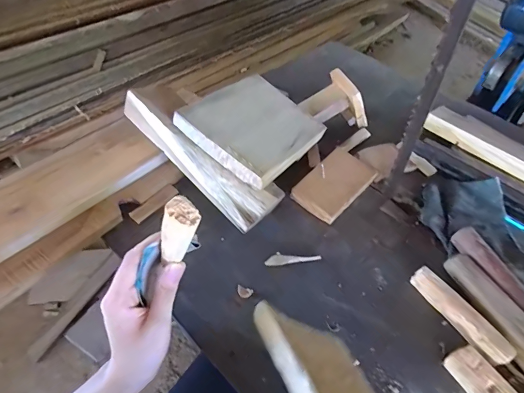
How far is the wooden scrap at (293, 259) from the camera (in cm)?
44.4
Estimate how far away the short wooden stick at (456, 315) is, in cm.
39.7
